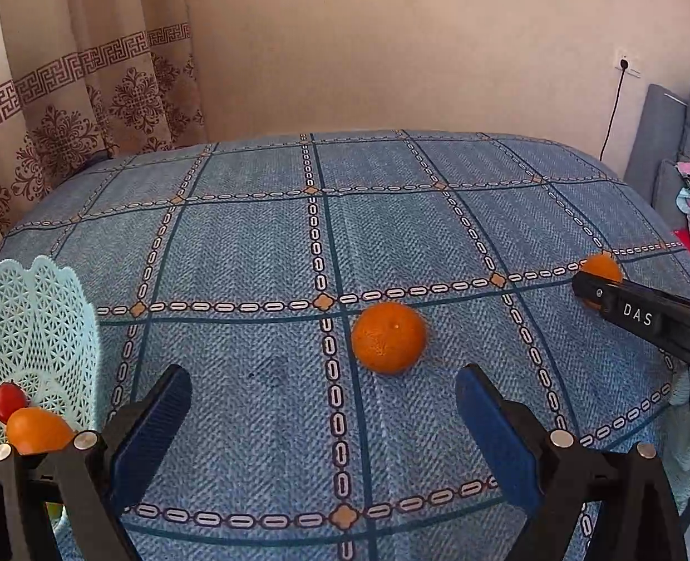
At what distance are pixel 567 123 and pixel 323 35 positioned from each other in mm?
919

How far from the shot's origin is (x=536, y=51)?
0.810m

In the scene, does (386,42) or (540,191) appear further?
(386,42)

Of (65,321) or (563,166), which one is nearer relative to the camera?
(65,321)

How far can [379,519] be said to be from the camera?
130mm

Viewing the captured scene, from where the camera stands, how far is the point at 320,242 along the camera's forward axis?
10.05 inches

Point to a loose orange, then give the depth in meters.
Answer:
(389,338), 0.168 meters

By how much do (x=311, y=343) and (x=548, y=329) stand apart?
0.159 metres

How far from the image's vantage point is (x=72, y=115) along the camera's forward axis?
0.360 m

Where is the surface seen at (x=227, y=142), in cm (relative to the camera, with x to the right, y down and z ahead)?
(-15.5, -18.4, 41.3)

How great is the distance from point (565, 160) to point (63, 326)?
0.566 metres

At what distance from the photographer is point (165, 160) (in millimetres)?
372

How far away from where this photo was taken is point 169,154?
0.391 m

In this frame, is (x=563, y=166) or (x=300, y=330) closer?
(x=300, y=330)

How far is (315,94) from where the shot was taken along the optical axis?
0.911 m

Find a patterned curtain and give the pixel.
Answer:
[47,104]

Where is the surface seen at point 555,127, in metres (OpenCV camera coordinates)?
(0.782, -0.549, 0.995)

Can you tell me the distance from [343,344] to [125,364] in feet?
0.445

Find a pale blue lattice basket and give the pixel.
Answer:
(19, 299)

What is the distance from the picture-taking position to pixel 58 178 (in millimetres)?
394
